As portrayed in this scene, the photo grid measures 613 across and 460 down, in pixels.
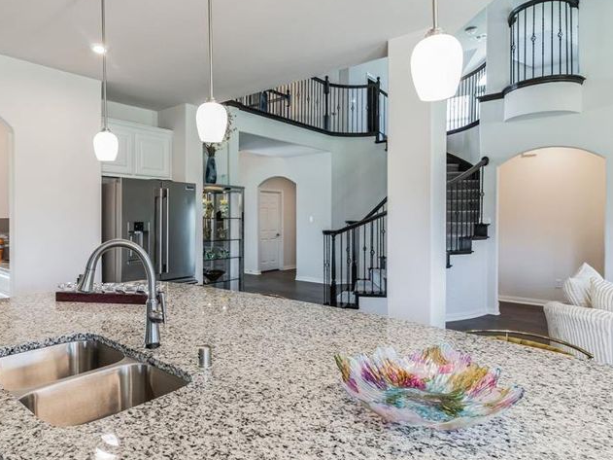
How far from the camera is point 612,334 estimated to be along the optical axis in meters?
2.34

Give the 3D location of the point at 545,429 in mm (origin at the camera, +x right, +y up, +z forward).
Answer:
(478, -403, 881)

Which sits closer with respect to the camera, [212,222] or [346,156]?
[212,222]

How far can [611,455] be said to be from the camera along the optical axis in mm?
790

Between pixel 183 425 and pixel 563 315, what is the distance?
2.46m

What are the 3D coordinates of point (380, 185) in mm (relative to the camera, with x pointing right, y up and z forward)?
(1356, 839, 7951)

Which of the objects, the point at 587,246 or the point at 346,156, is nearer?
the point at 587,246

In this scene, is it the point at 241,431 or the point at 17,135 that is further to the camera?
the point at 17,135

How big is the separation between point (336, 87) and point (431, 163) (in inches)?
227

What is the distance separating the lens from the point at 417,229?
3148 mm

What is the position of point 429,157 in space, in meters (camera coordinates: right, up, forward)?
(0.88, 0.53, 3.10)

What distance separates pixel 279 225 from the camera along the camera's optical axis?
33.4 ft

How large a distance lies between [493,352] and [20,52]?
12.8 feet

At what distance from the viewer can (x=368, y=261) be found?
7.23 metres

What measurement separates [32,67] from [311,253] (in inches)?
225

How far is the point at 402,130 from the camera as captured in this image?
3.22m

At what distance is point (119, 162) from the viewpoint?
4.19 metres

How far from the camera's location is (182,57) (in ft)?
11.3

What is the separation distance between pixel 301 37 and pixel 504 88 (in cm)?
394

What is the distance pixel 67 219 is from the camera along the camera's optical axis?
364 centimetres

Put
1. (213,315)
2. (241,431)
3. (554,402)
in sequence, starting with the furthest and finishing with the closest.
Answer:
(213,315) > (554,402) > (241,431)

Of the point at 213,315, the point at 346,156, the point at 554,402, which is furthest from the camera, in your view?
the point at 346,156

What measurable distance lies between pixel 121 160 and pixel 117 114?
29.6 inches
